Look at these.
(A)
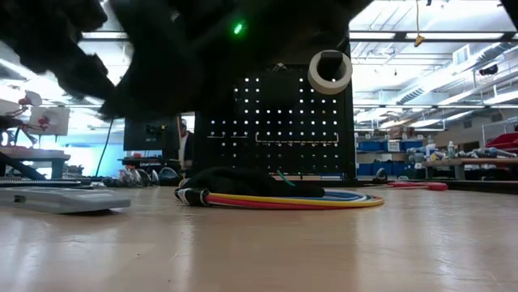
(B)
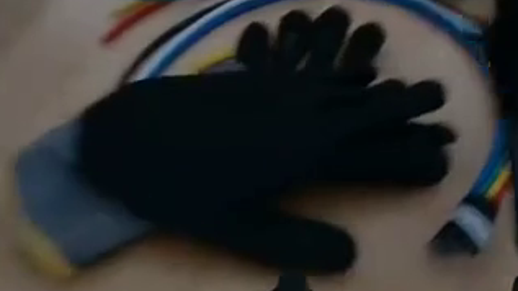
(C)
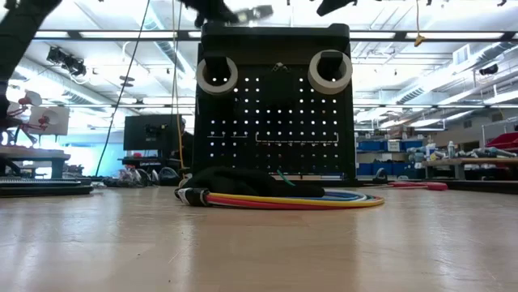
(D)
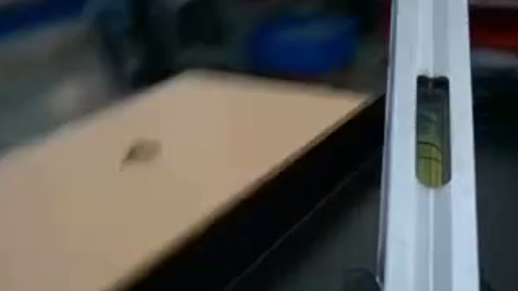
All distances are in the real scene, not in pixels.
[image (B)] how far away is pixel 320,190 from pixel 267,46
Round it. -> 4 in
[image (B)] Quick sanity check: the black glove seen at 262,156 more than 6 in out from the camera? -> Yes
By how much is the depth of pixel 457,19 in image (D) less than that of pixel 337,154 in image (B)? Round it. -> 5 in
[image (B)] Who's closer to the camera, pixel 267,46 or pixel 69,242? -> Pixel 69,242
